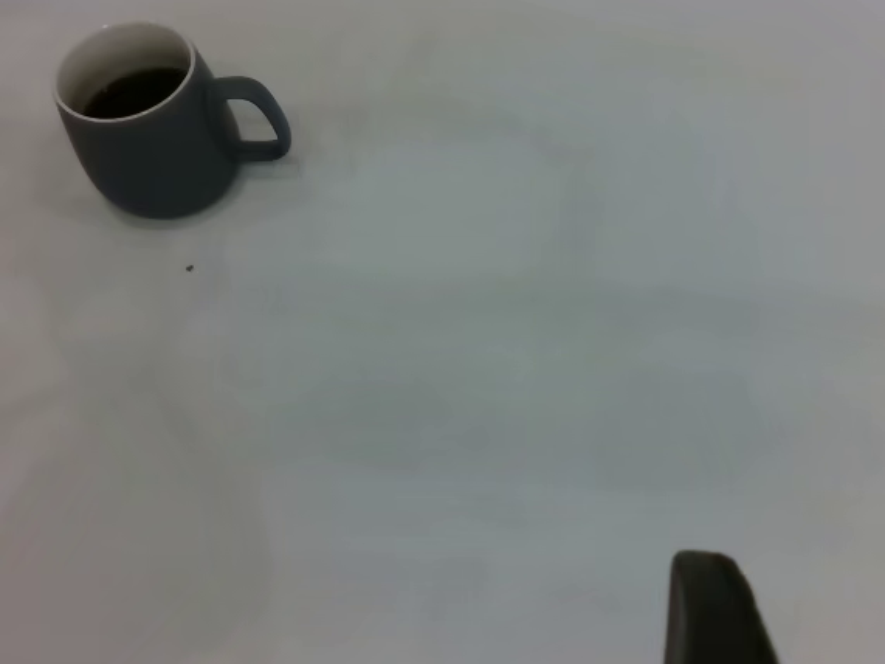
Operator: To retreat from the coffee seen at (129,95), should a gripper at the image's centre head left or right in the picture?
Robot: right
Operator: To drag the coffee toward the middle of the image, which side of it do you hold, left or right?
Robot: right
